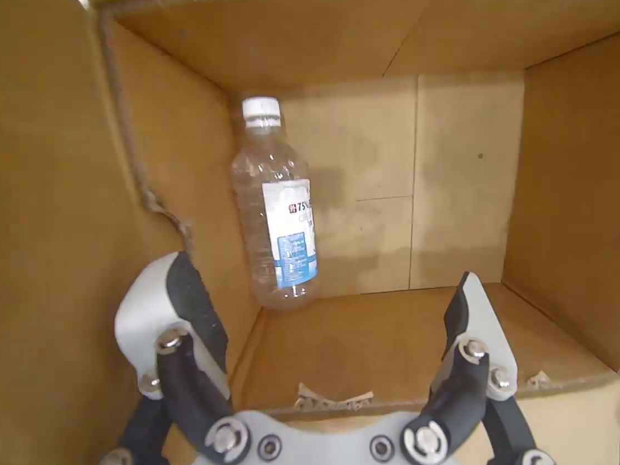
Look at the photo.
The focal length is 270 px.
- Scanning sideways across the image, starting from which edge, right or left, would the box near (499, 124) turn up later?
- Left
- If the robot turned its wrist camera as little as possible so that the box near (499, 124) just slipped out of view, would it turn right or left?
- Left
